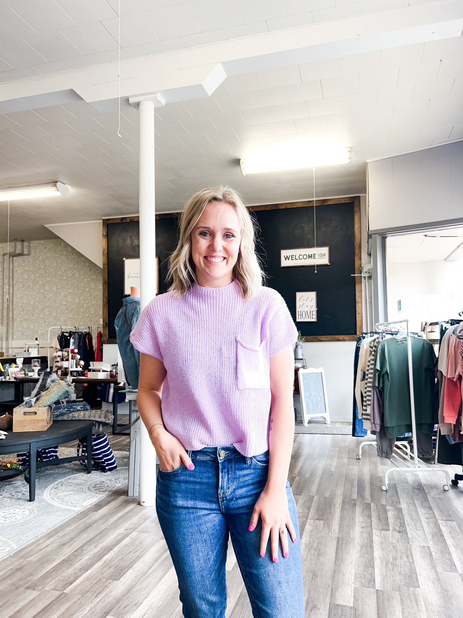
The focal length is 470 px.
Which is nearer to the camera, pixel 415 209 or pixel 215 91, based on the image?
pixel 215 91

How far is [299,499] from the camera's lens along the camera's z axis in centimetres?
354

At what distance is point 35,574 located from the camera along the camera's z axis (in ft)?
7.97

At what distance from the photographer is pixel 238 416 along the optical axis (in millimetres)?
992

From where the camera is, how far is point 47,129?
15.7ft

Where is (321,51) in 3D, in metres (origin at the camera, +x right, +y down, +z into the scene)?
(0.63, -1.79, 3.26)

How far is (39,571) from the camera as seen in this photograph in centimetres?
246

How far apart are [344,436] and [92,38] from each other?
4.94 m

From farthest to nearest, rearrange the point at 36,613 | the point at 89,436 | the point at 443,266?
the point at 443,266 > the point at 89,436 > the point at 36,613

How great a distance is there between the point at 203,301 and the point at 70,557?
88.6 inches

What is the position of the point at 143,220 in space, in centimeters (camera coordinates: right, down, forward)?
(-67, -67, 353)

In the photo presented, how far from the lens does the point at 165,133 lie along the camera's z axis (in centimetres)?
487

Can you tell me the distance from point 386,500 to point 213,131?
379 cm

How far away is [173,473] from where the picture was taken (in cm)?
103

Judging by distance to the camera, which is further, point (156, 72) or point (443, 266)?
point (443, 266)

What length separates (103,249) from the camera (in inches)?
324

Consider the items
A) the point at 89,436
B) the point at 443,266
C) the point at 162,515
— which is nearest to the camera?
the point at 162,515

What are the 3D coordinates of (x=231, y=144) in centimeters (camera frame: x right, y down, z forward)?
(0, -183, 521)

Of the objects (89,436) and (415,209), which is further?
(415,209)

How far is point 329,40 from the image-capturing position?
3.16m

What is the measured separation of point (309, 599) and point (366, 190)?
5551 millimetres

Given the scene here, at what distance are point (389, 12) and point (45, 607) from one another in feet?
12.9

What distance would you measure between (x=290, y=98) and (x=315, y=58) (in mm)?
897
